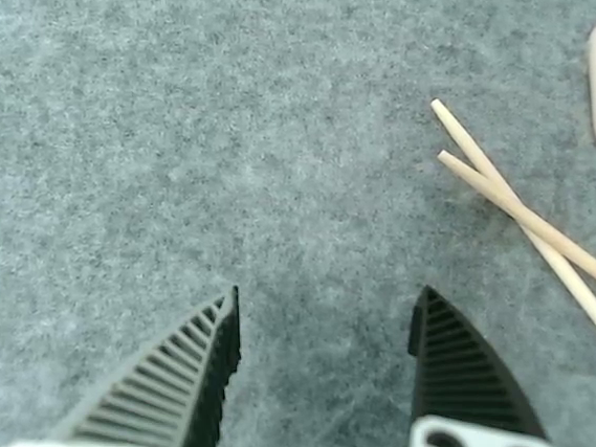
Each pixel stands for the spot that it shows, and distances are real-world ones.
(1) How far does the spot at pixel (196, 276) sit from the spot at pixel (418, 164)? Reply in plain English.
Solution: Best guess: 84 millimetres.
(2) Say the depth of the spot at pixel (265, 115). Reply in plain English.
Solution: That's 164 millimetres.
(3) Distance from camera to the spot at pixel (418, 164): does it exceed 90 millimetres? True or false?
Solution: true
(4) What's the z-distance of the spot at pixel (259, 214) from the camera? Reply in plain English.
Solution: The camera is 158 millimetres from the spot at pixel (259, 214).
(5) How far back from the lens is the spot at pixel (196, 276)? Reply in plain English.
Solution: Close to 153 millimetres.
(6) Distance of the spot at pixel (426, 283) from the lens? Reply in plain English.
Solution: Its depth is about 154 millimetres.
